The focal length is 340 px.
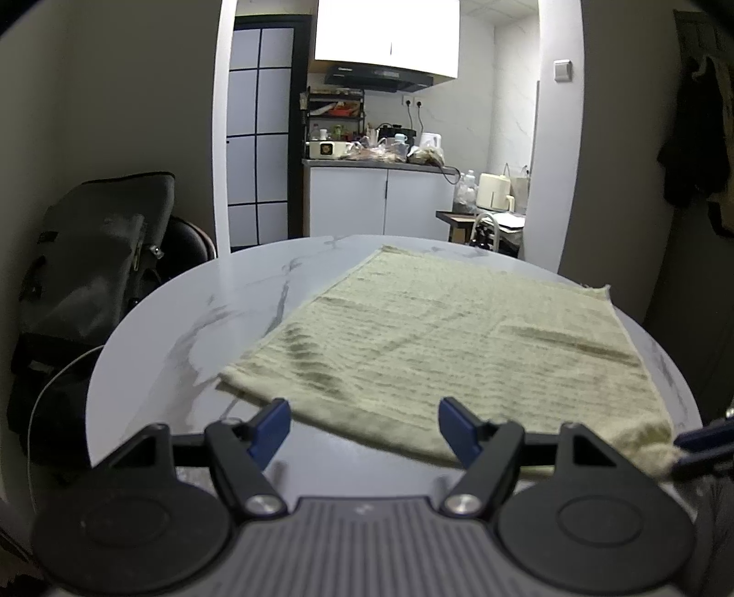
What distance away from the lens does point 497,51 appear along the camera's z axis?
2.036 meters

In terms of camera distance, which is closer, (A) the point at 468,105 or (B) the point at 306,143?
(B) the point at 306,143

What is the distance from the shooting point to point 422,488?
145 millimetres

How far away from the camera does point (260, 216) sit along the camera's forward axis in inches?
95.24

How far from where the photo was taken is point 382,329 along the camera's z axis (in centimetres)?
27.2

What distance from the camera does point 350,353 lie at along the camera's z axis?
0.240m

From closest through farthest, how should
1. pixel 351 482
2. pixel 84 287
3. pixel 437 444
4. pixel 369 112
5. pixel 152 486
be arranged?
pixel 152 486 < pixel 351 482 < pixel 437 444 < pixel 84 287 < pixel 369 112

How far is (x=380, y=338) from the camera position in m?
0.260

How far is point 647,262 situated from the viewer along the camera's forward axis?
4.065 feet

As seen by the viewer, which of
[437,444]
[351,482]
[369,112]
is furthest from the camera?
[369,112]

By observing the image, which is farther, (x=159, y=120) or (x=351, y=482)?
(x=159, y=120)

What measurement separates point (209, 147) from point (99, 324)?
48.4 centimetres

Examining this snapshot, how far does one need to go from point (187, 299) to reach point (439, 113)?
105.28 inches

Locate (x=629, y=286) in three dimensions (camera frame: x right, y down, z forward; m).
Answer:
(1.296, -0.183, 1.273)

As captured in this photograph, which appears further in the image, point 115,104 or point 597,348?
point 115,104

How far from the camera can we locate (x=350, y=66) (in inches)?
66.56

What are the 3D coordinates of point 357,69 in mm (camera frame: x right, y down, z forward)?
(-41, -1617, 1707)

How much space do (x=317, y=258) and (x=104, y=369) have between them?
11.77 inches

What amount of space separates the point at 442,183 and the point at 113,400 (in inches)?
88.24

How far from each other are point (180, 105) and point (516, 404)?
88.3 centimetres

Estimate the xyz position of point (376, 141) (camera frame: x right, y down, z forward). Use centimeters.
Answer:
(9.2, -126.2, 210.2)

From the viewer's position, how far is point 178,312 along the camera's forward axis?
0.287m

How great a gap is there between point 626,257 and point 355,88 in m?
2.058
